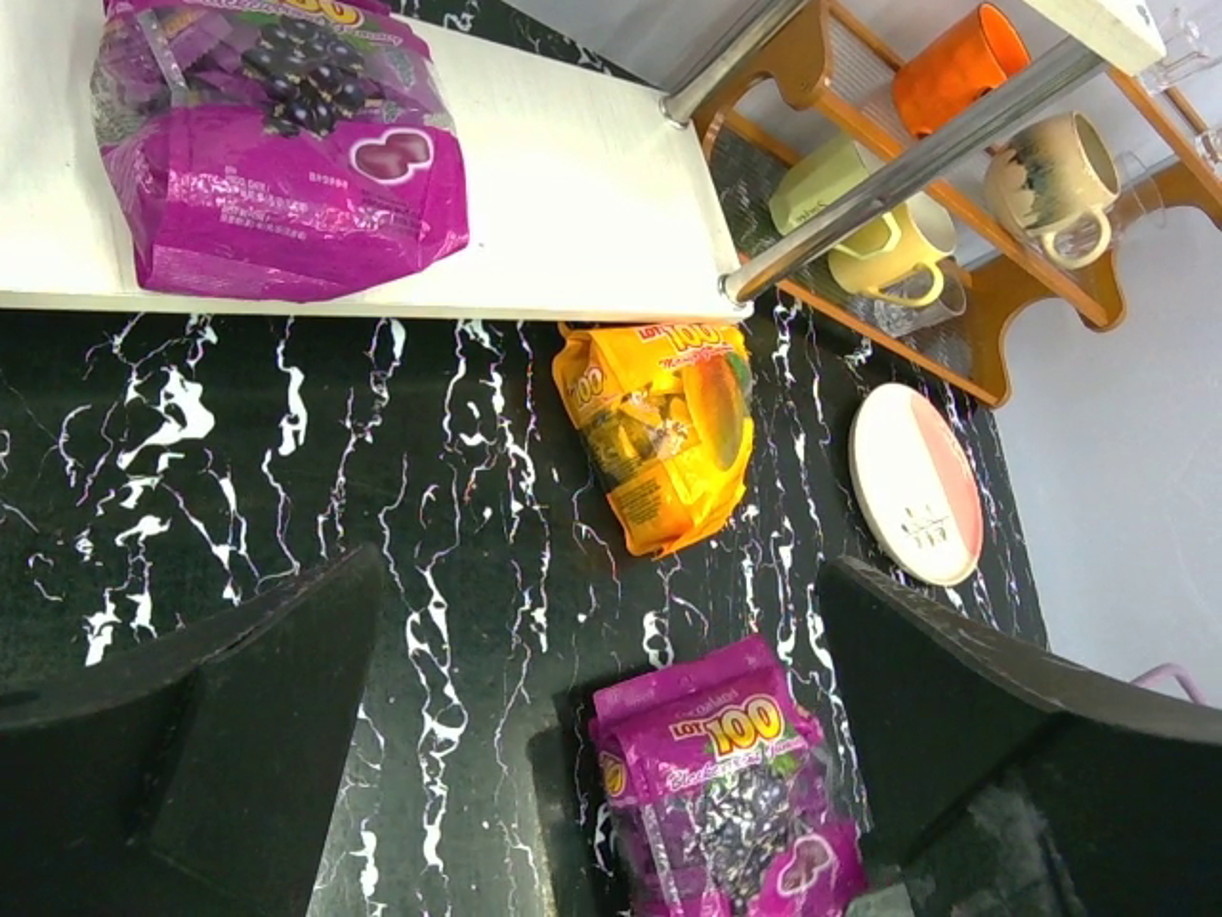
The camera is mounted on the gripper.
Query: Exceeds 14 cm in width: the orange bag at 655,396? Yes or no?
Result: no
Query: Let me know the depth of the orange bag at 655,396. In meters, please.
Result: Roughly 0.479 m.
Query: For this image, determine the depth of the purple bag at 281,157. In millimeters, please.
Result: Maybe 295 mm.
